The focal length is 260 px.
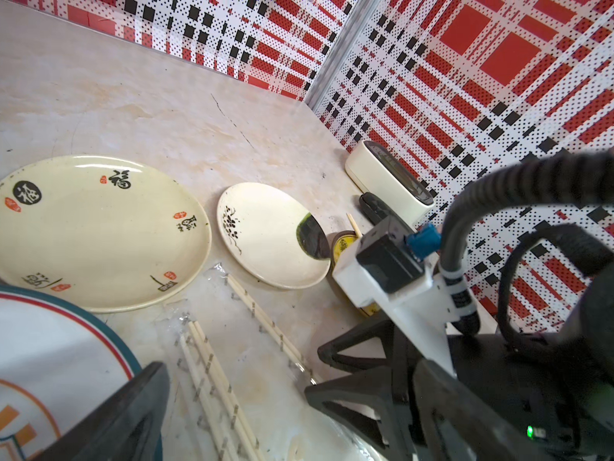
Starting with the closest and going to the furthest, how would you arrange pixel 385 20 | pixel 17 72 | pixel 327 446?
pixel 327 446, pixel 17 72, pixel 385 20

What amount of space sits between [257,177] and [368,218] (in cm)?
23.4

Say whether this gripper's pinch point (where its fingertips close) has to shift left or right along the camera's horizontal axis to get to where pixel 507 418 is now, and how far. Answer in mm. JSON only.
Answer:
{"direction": "right", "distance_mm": 117}

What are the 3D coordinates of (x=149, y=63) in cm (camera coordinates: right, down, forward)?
(-26.6, -26.2, 41.6)

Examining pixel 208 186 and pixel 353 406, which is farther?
pixel 208 186

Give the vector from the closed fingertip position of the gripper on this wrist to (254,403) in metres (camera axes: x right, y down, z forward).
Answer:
(-0.033, 0.070, 0.095)

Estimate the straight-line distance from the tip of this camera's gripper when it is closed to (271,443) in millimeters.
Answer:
126

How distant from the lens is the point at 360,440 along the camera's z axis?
0.222m

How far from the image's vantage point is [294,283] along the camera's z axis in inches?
11.08

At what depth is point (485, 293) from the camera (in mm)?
624

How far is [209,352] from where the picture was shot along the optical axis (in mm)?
194

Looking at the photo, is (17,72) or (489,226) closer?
(17,72)

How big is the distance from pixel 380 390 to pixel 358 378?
0.021 metres

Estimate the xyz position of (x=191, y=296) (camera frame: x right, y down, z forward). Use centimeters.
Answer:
(-9.8, 5.2, 21.3)

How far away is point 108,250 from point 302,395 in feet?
0.627

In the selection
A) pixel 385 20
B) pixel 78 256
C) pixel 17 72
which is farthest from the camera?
pixel 385 20

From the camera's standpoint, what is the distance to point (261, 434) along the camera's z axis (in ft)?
0.594

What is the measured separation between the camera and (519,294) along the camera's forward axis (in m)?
0.587

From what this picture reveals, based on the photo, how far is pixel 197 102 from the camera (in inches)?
16.63

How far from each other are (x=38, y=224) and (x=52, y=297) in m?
0.065

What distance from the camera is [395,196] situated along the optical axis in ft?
1.731

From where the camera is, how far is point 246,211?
316 mm

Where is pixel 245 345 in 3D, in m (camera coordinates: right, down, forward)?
(-0.052, 0.090, 0.214)

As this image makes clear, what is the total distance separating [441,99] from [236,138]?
0.496 meters

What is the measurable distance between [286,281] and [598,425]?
0.222 m

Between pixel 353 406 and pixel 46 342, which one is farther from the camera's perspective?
pixel 353 406

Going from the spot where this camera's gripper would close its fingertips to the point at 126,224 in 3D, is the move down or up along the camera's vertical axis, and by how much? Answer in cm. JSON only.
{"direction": "up", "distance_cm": 5.4}
